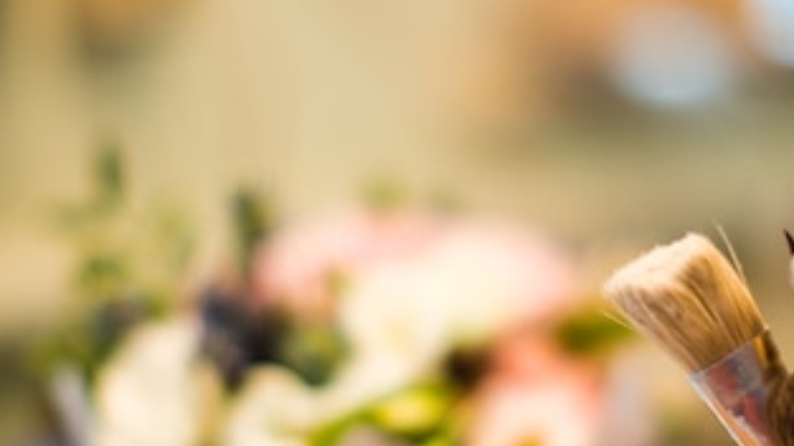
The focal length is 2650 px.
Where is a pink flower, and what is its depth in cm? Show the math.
Position in the image: (333, 254)
Endpoints: (254, 287), (435, 216)
Apparent size = √((435 − 254)² + (287 − 216)²) = 194 px
Physical size ≈ 7.5 cm
Distance = focal length × physical size ÷ apparent size = 2650 × 7.5 ÷ 194 = 102.4 cm
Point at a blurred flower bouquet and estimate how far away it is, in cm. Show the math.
Position in the image: (338, 406)
Endpoints: (49, 366), (648, 437)
Apparent size = √((648 − 49)² + (437 − 366)²) = 603 px
Physical size ≈ 22.1 cm
Distance = focal length × physical size ÷ apparent size = 2650 × 22.1 ÷ 603 = 97.1 cm
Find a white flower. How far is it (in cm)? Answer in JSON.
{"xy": [153, 409], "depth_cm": 96.0}
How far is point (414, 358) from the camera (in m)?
0.984
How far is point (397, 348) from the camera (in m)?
0.987
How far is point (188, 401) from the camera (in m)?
0.958
